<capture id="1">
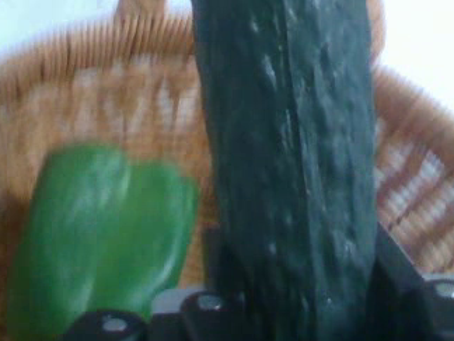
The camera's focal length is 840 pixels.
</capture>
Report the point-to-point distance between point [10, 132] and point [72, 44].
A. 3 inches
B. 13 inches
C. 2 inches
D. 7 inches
C.
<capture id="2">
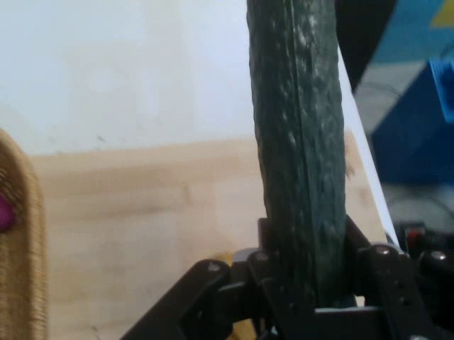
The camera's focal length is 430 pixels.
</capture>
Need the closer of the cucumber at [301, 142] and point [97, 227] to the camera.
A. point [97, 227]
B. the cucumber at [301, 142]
B.
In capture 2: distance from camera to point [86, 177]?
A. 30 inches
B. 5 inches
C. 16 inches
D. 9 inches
C.
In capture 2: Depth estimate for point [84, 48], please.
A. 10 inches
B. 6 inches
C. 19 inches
C.
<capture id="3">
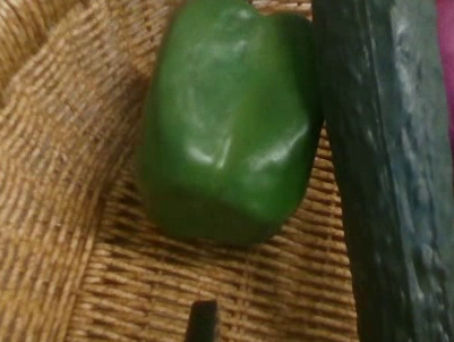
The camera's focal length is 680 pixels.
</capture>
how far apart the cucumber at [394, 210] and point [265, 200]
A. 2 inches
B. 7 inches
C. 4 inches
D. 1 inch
A.
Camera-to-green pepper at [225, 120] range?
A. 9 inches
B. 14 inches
A.
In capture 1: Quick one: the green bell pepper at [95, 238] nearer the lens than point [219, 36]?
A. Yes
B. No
B.
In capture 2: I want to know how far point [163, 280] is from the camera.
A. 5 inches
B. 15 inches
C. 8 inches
B.
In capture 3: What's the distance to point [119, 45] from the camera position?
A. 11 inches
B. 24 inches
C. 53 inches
A.
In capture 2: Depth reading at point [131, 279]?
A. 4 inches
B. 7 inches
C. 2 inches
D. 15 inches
D.
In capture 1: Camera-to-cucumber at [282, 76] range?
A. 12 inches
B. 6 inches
B.
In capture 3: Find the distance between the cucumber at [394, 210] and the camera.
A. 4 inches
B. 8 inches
B.
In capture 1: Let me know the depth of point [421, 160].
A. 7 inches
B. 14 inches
B.
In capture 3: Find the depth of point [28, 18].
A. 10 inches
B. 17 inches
A.
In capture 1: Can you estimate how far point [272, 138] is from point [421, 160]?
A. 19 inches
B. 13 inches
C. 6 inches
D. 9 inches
D.
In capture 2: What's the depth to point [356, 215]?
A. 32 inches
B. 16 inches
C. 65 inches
B.
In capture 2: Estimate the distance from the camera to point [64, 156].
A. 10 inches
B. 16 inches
B.
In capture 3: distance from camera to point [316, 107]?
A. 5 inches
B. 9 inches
B.
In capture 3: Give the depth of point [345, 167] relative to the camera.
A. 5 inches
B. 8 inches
B.
